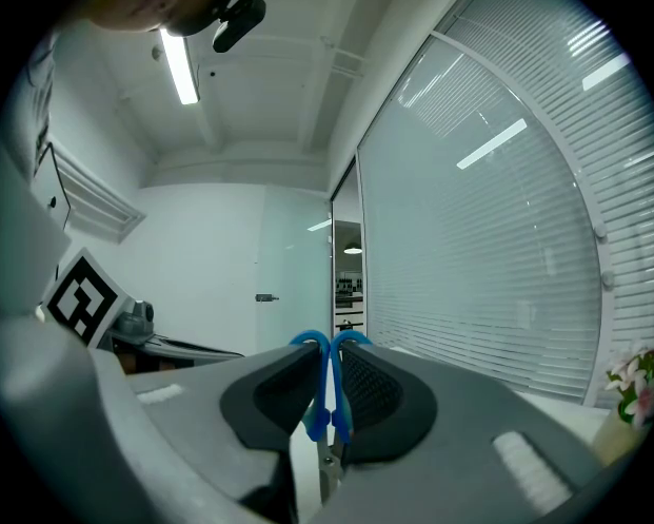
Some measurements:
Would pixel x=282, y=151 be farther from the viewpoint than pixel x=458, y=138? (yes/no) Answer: yes
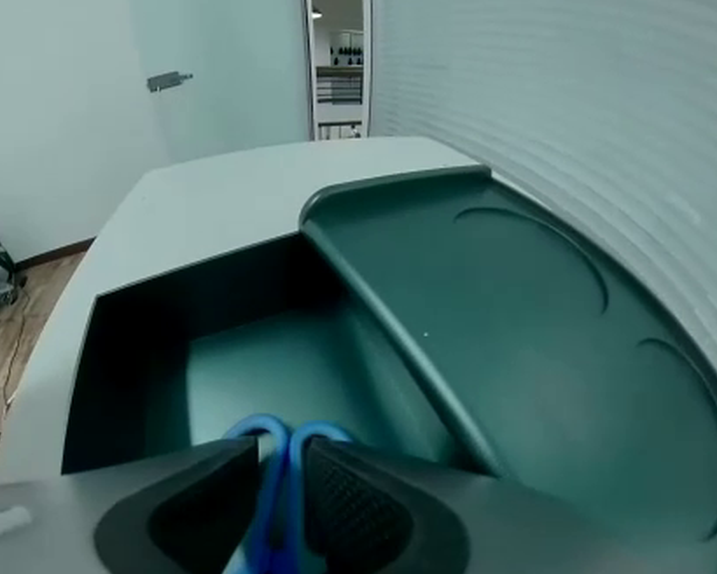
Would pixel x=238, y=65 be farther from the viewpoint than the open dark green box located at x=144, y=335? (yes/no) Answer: yes
